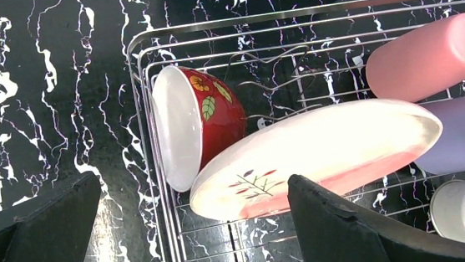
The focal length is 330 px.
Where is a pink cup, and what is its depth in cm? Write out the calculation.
Location: (419, 64)
Edge pixels: (409, 31), (434, 93)
Apparent size = sqrt((434 - 409)^2 + (93 - 31)^2) = 67 px
True size: about 6.9 cm
Distance = focal length * true size / apparent size = 330 * 6.9 / 67 = 34.0 cm
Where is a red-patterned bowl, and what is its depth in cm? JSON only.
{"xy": [200, 118], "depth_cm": 25.1}
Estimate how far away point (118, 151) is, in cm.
37.9
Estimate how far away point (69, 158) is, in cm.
37.2
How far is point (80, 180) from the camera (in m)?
0.126
